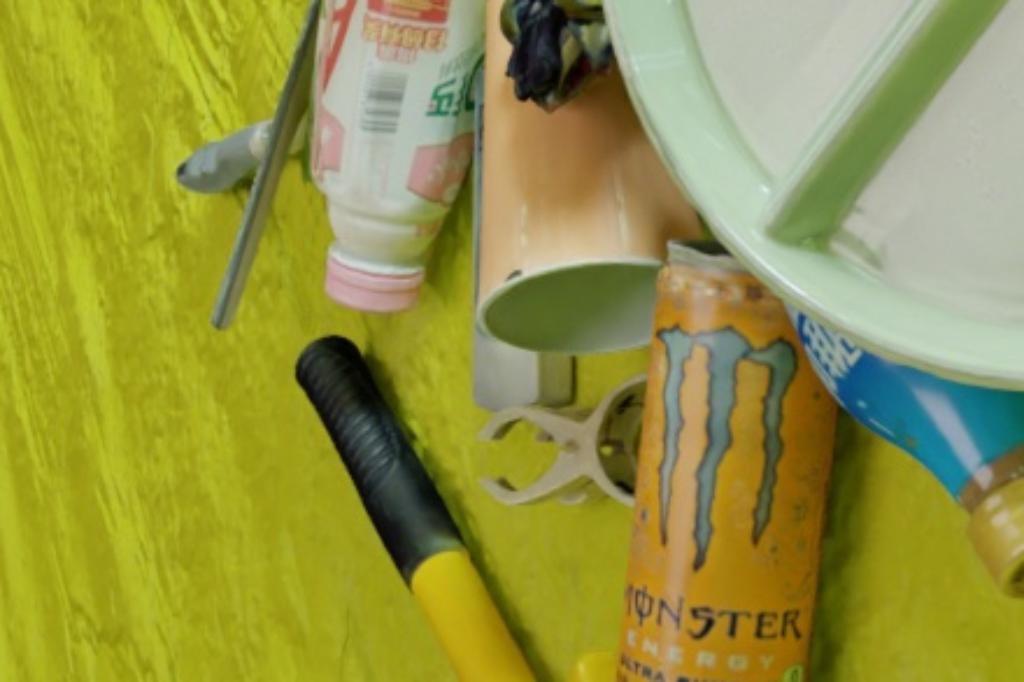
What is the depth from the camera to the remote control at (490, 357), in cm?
81.5
